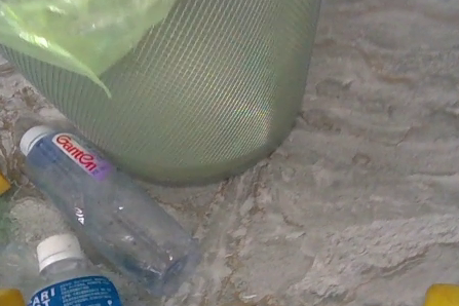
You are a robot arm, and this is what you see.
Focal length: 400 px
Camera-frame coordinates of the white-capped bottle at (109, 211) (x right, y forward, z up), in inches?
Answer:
(-3.2, 11.4, -1.6)
